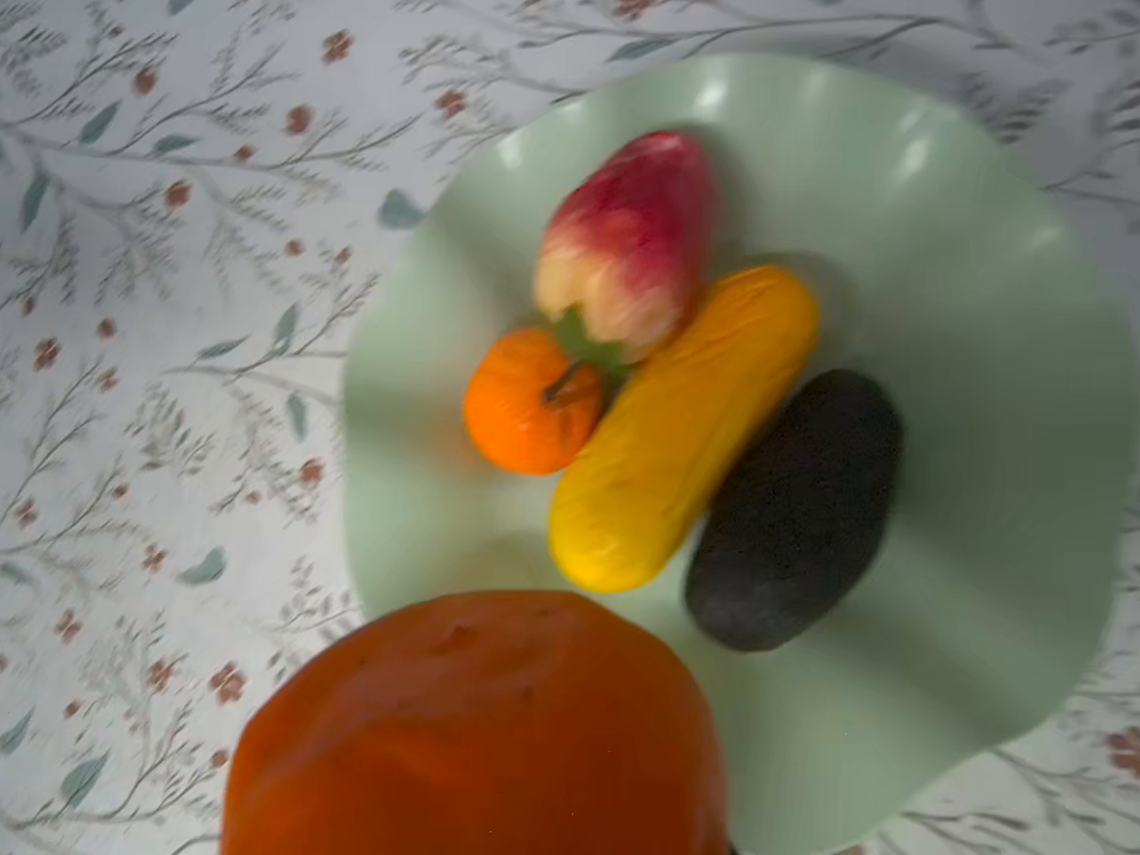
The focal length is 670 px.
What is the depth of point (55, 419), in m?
0.344
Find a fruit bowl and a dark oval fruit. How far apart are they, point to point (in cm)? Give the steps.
Fruit bowl: pixel (872, 194), depth ≈ 21.3 cm
Dark oval fruit: pixel (798, 512), depth ≈ 19.9 cm
Gap in the image plane ≈ 9.9 cm
Depth gap = 21.3 - 19.9 = 1.4 cm
Straight-line distance = √(gap in the image plane² + depth gap²) = √(9.9² + 1.4²) = 10.0 cm
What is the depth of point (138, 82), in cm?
36.9
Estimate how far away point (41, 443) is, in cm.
34.4
